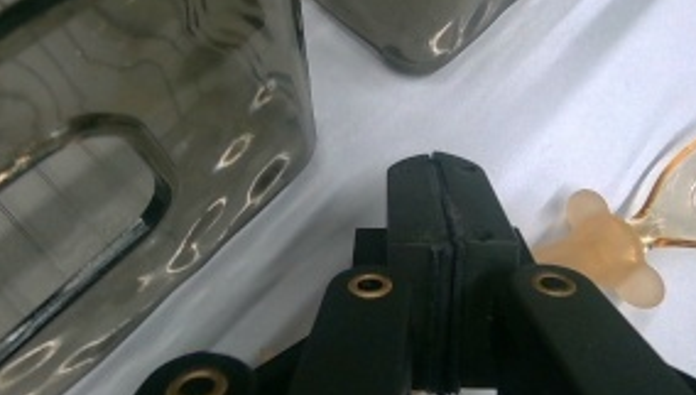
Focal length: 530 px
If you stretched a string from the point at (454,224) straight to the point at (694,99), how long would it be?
I'd say 4 in.
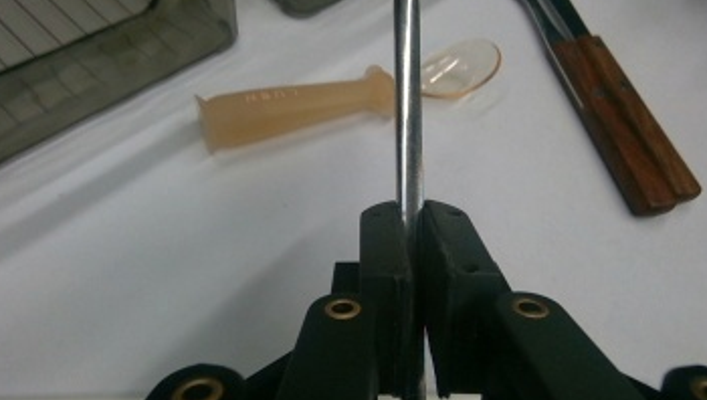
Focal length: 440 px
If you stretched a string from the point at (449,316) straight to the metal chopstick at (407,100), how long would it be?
I'd say 2 in.
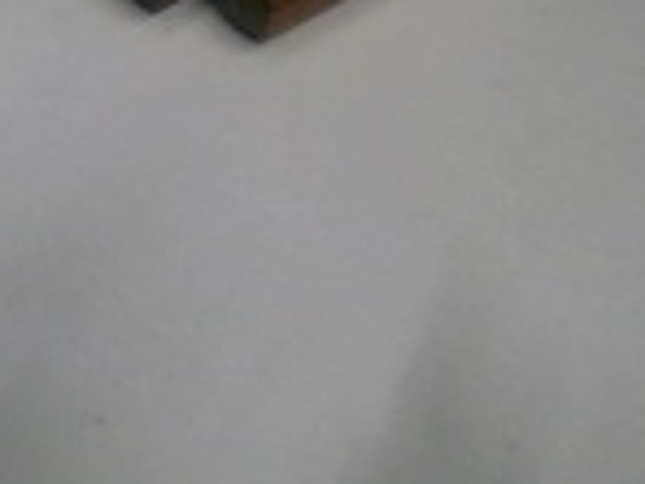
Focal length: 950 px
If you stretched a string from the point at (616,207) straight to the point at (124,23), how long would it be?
I'd say 4 in.
